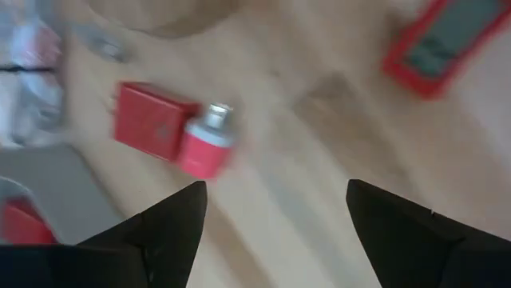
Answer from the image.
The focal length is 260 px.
[request] For alignment with the silver cap at (216, 117), what lateral step should the arm take?
A: left 1.5 inches
B: right 1.5 inches
[reply] A
[request] If we only count the gripper's forward direction, how far is the silver cap at (216, 117) from the fingertips?
A: 3.2 inches
B: 1.8 inches
[reply] A
